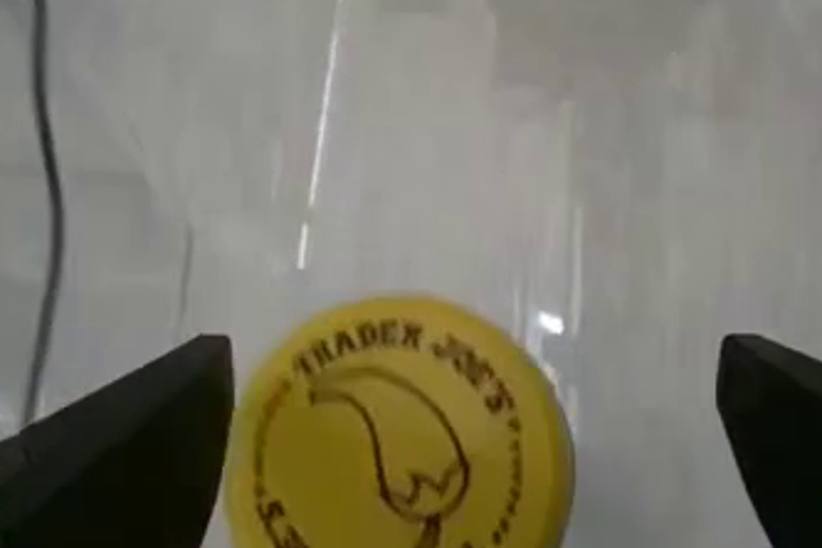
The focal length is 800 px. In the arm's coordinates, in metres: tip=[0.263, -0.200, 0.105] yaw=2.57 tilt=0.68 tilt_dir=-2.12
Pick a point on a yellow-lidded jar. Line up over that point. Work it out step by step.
Yellow-lidded jar: at (406, 475)
Spot straight below the gripper: (480, 369)
Offset right in the picture ≈ -0.011 m
Offset up in the picture ≈ -0.014 m
Picture right, in the arm's axes = (cos(yaw), sin(yaw)) = (cos(2.57), sin(2.57)) = (-0.841, 0.541)
Picture up, in the arm's axes = (-sin(yaw), cos(yaw)) = (-0.541, -0.841)
Move = offset right · picture right + offset up · picture up = -0.011 · (-0.841, 0.541) + (-0.014) · (-0.541, -0.841) = (0.017, 0.006) m
Target = tip + move = (0.263, -0.200) + (0.017, 0.006) = (0.280, -0.194) m
Distance to move = √(0.017² + 0.006²) = 0.018 m
Lined up before the move (within 0.02 m)? 0.018 < 0.02, so yes
